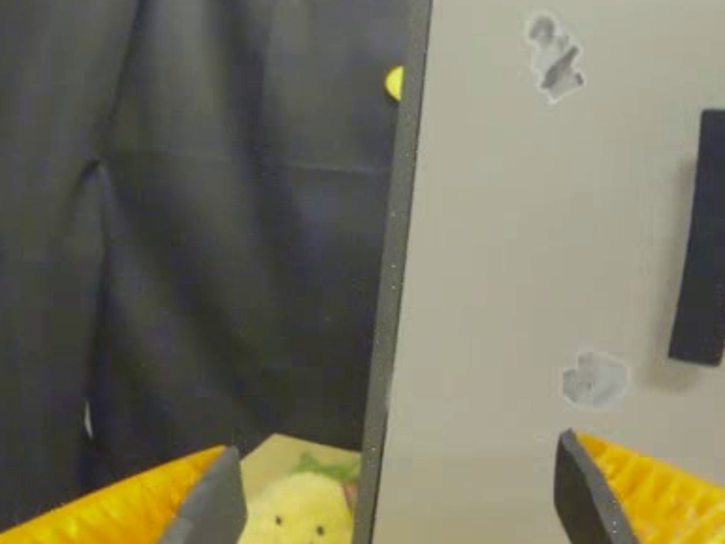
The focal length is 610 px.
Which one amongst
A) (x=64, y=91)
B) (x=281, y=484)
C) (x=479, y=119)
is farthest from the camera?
(x=64, y=91)

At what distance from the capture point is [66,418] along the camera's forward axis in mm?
1042

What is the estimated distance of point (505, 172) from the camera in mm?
392

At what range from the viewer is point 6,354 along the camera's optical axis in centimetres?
90.8

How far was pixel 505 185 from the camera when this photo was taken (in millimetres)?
394

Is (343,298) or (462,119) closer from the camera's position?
(462,119)

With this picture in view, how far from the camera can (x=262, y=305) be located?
105.9 centimetres

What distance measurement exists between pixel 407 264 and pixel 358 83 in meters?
0.616

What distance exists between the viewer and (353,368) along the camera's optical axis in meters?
1.055

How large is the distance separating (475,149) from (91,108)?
85.8 centimetres

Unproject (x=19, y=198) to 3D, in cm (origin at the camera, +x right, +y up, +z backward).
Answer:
(-57.8, 11.1, -89.3)

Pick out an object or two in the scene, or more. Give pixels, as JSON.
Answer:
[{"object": "black handle", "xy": [710, 236]}]

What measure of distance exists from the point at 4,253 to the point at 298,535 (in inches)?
26.76

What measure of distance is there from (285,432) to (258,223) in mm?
454

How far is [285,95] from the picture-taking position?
99.4 cm

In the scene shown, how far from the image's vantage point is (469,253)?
1.382 ft

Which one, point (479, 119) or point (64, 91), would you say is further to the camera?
point (64, 91)

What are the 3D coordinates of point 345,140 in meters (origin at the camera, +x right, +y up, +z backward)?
(-0.029, 0.249, -0.983)
